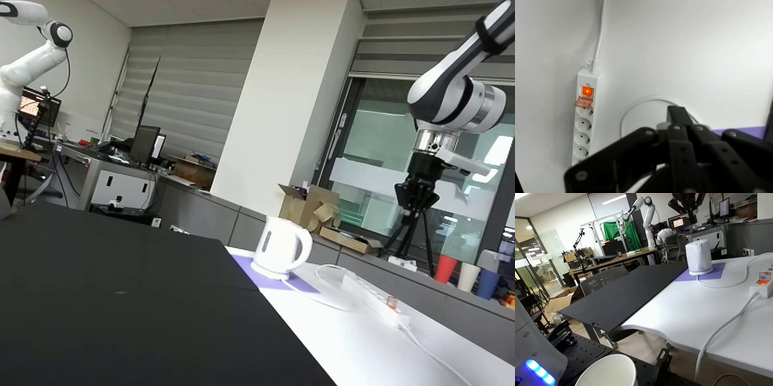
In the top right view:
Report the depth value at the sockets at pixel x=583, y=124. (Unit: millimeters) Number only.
483
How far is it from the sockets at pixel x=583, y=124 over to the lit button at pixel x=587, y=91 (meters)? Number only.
0.093
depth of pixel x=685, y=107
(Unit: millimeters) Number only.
485
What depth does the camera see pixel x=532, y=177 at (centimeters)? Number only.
61.4
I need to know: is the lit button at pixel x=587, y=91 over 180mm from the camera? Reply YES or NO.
YES.
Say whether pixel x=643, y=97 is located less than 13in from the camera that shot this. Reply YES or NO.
NO.
